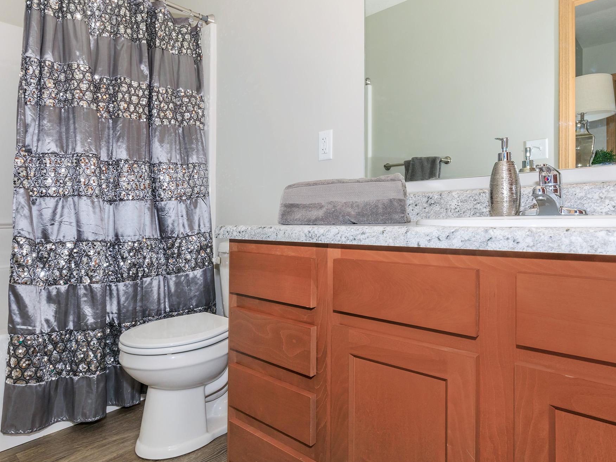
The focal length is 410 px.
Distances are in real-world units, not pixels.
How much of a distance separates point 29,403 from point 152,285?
0.61 meters

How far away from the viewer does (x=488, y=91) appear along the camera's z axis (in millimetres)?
1266

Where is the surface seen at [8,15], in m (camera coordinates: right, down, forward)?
(-1.65, -1.19, 2.35)

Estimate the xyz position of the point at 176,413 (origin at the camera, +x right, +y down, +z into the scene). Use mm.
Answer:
(-490, 686, 1576)

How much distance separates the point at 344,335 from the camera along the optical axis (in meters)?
0.92

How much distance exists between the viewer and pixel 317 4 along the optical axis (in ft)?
5.66

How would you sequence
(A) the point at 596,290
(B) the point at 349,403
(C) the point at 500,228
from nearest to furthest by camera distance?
(A) the point at 596,290 < (C) the point at 500,228 < (B) the point at 349,403

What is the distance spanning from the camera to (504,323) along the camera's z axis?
2.20 feet

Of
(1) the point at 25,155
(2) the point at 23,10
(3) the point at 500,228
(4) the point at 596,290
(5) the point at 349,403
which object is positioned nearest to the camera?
(4) the point at 596,290

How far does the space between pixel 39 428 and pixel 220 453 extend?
0.70 m

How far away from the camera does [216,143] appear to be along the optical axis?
2272 mm

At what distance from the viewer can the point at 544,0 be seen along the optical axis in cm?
116

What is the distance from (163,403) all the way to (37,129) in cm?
116

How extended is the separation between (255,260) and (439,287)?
0.55 m

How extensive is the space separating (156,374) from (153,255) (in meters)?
0.64

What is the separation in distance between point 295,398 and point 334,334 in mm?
216

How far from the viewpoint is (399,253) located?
822 millimetres

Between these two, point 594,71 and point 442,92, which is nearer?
point 594,71

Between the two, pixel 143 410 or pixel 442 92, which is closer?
pixel 442 92

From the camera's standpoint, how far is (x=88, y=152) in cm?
175

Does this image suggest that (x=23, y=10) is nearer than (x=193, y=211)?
No

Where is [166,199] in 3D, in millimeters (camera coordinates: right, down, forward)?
(-658, -145, 1970)

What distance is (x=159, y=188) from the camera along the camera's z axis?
197 cm
